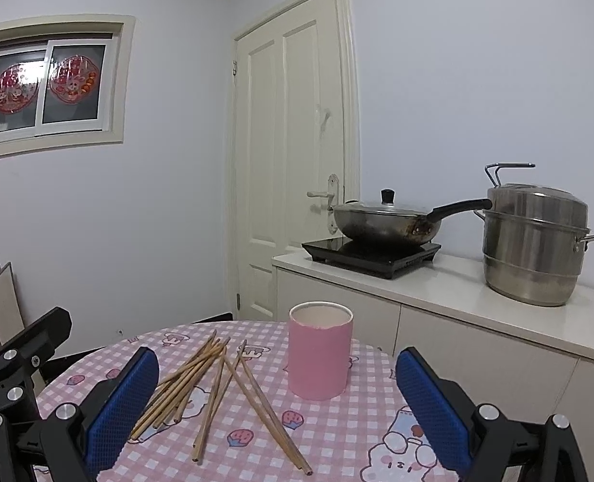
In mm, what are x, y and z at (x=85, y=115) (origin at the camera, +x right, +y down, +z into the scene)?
(-1173, -751, 1265)

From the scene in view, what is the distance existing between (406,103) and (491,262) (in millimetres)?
685

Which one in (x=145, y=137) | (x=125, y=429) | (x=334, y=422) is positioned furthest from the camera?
(x=145, y=137)

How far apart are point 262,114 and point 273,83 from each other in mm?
187

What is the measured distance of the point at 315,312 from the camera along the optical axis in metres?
0.398

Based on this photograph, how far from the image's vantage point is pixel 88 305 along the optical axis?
4.381 feet

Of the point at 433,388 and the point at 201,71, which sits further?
the point at 201,71

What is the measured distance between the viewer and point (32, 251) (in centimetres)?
108.7

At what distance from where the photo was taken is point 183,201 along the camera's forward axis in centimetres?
167.6

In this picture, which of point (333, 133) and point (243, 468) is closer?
point (243, 468)

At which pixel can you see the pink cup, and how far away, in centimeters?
(320,355), 32.9 centimeters

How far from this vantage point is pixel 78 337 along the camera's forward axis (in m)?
1.292

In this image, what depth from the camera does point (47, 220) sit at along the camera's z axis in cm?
114.4

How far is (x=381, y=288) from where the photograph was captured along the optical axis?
23.28 inches

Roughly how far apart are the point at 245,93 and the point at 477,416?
73.12 inches

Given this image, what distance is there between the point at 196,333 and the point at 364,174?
2.946 feet

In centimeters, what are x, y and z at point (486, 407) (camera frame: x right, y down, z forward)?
(5.8, 4.7, 6.5)

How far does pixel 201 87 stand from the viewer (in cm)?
163.1

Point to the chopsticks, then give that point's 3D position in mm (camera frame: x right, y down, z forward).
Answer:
(220, 396), at (-97, 199, 336)
